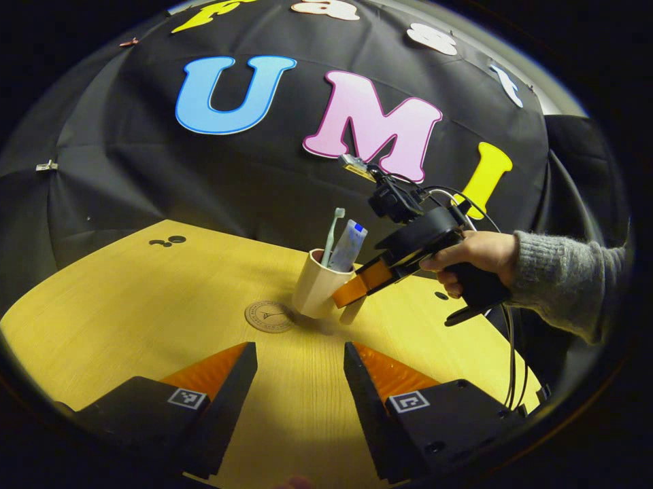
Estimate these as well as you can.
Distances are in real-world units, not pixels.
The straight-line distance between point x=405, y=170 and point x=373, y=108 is 217 millimetres.
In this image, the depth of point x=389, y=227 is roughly 652 millimetres.
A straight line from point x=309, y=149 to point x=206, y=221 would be 407 millimetres long.
